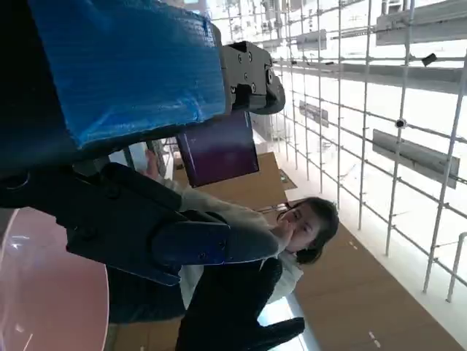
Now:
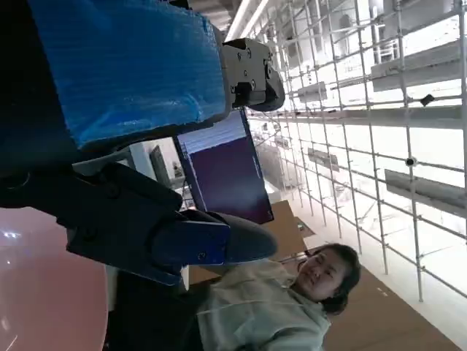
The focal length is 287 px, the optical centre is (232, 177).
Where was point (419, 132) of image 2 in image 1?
[414, 94]
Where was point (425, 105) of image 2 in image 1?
[426, 65]
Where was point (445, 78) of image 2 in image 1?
[452, 37]
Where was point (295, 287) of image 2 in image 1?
hidden
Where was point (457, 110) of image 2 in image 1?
[458, 74]
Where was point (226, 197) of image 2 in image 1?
[212, 145]
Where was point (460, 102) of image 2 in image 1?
[461, 65]
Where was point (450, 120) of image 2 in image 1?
[448, 83]
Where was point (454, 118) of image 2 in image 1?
[452, 81]
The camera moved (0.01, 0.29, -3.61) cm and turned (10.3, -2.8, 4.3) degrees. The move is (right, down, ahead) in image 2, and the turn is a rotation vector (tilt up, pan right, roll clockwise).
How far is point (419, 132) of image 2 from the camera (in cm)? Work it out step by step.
In image 1: (414, 94)
Lens distortion: small
Corrected for the turn = (414, 94) rotated by (-10.3, 2.8, -4.3) degrees = (422, 132)
Disparity in x = 422 - 419 = 3 px, too small to triangulate
Depth ~ 276.5 cm
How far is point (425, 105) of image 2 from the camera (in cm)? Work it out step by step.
In image 1: (426, 65)
Lens distortion: small
Corrected for the turn = (426, 65) rotated by (-10.3, 2.8, -4.3) degrees = (428, 104)
Disparity in x = 428 - 425 = 3 px, too small to triangulate
Depth ~ 259.6 cm
